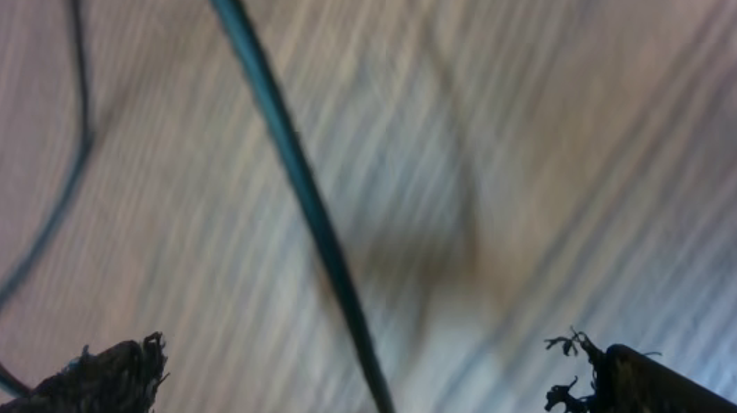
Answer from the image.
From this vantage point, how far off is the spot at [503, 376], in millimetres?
The spot at [503, 376] sits about 155 millimetres away.
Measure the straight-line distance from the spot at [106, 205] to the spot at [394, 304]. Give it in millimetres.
Around 127 millimetres, point to point.
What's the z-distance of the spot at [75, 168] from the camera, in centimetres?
19 centimetres from the camera.
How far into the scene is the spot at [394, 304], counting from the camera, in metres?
About 0.16 metres from the camera.
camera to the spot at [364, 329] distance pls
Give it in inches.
Looks like 7 inches.
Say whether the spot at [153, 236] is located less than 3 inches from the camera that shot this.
No
